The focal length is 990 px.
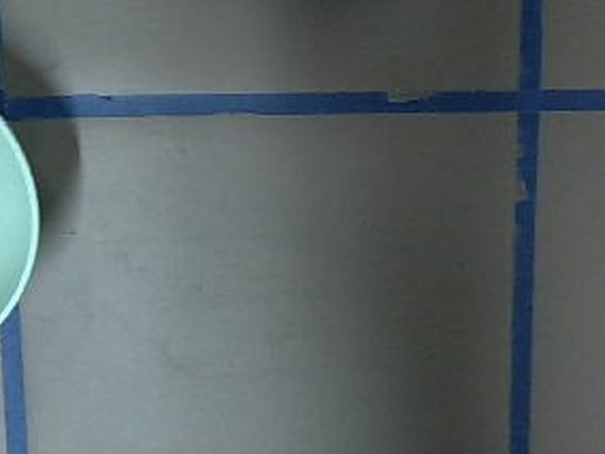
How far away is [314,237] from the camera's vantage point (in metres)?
0.462

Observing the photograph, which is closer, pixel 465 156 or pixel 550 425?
pixel 465 156

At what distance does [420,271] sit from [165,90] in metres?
0.146

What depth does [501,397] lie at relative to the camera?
48.6cm

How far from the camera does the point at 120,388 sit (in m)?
0.471

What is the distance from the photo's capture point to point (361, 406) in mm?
482

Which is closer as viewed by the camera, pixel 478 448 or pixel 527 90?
pixel 527 90

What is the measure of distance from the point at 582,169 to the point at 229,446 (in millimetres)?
212

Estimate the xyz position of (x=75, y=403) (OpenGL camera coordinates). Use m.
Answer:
(-0.109, -0.085, -0.471)

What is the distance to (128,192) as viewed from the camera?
0.451 m

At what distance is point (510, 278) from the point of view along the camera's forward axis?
18.63 inches

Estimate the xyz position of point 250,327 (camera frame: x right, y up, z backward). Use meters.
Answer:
(-0.025, -0.047, -0.469)

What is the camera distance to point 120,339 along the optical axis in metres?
0.466

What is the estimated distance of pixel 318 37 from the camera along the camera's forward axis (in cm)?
44.2

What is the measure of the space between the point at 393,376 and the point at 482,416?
48 millimetres

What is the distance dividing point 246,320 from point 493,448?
136 millimetres

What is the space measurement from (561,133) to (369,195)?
0.301 ft

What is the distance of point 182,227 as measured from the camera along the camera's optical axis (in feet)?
1.497

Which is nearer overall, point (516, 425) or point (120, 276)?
point (120, 276)

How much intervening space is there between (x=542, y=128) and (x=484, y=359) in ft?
0.369

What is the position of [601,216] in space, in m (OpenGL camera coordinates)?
(0.139, 0.005, -0.470)
